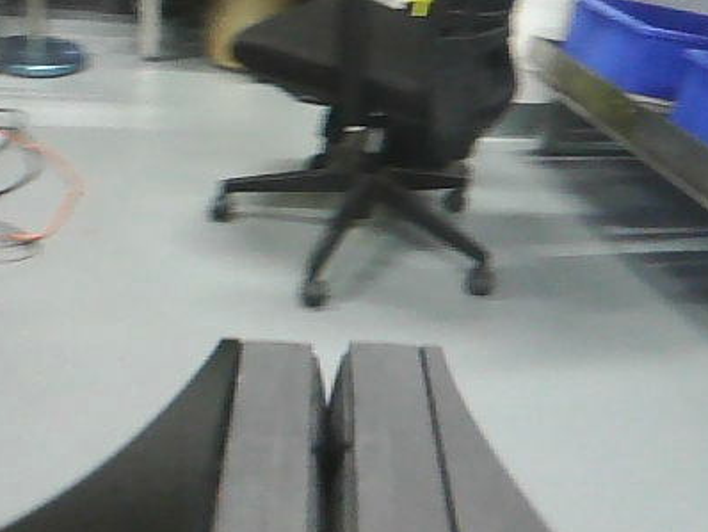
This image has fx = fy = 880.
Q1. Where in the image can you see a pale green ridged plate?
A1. I can't see the pale green ridged plate here.

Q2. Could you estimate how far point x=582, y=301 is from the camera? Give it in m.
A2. That's 1.93 metres.

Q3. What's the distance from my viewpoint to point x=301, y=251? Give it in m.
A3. It's roughly 1.91 metres from the lens.

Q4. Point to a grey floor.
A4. x=120, y=310

